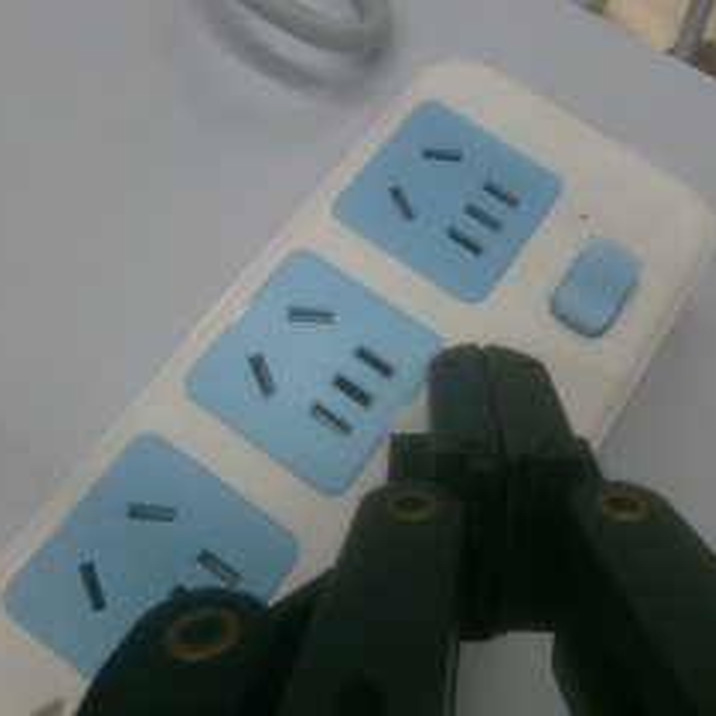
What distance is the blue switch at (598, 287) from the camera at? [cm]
That's 12.1 cm.
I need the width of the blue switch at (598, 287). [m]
I'd estimate 0.011 m.
